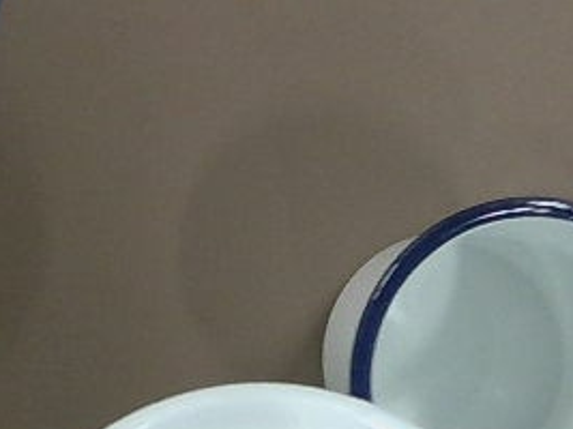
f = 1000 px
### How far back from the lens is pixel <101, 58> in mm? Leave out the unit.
396

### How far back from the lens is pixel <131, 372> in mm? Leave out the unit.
390

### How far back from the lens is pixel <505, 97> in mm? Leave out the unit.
414

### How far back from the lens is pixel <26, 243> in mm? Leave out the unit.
388

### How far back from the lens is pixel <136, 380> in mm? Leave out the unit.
390

